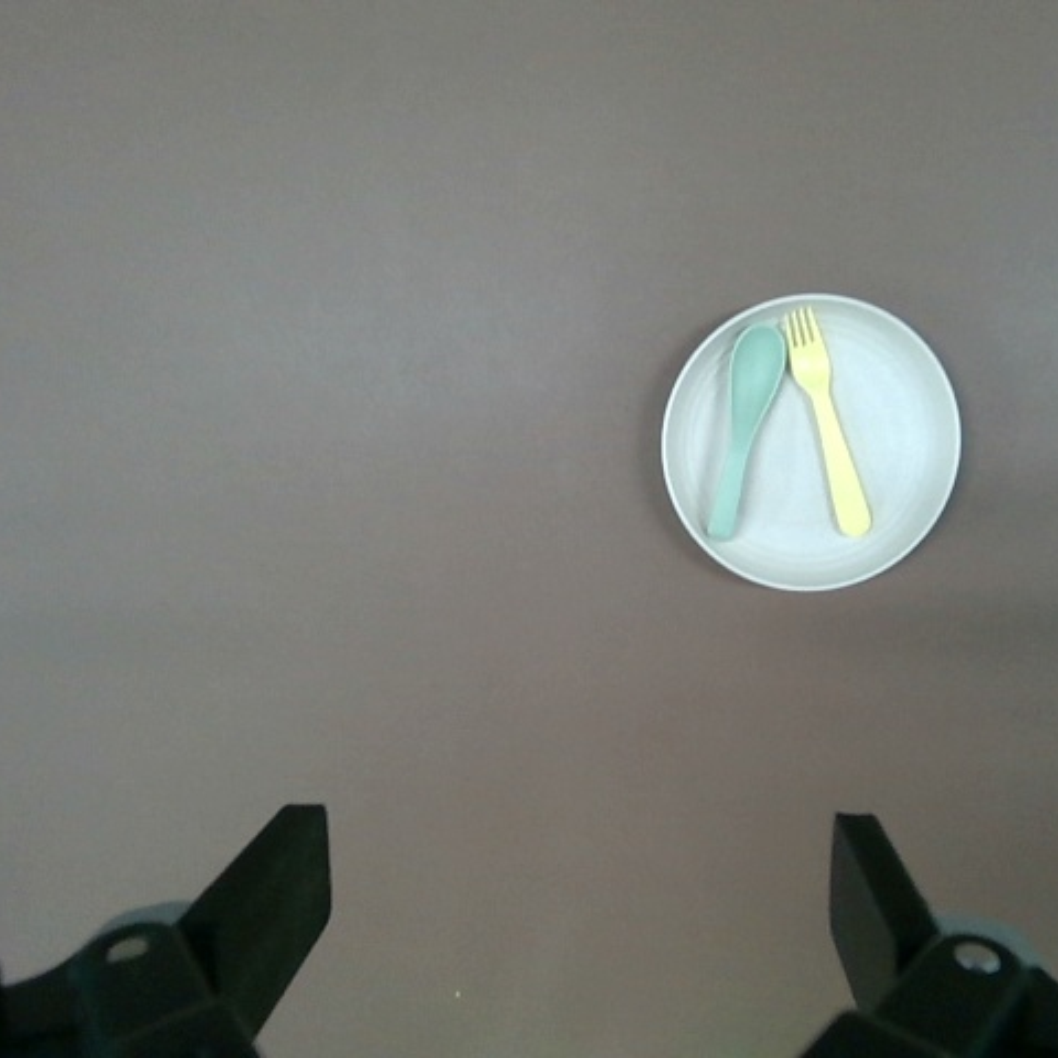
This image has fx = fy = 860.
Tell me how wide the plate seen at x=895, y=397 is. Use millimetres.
201 mm

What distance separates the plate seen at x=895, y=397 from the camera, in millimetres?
586 mm

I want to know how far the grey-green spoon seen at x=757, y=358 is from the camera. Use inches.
22.6 in

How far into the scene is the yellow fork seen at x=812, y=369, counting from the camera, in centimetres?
58.0 cm

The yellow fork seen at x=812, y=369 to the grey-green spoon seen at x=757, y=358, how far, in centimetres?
3.9 cm

